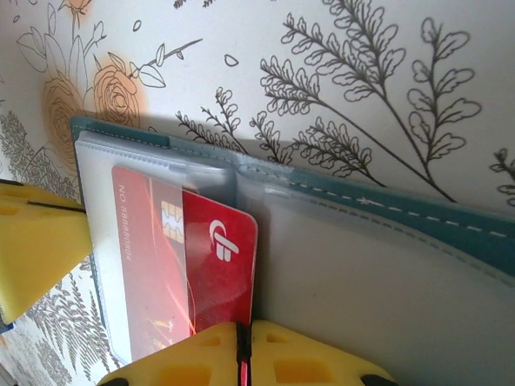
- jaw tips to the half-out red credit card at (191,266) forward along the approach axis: 0.8cm.
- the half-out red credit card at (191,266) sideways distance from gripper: 1.4cm to the left.
